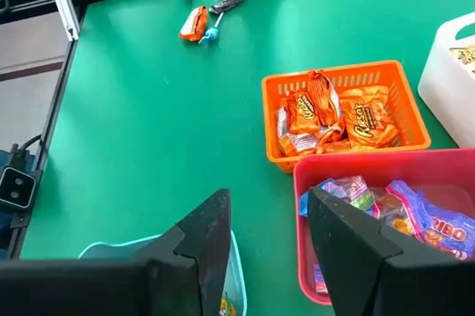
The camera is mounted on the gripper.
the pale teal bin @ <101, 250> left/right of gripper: Left
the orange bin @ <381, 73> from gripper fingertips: 282 mm
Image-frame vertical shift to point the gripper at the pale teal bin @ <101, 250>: Down
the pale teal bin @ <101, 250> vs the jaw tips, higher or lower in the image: Lower
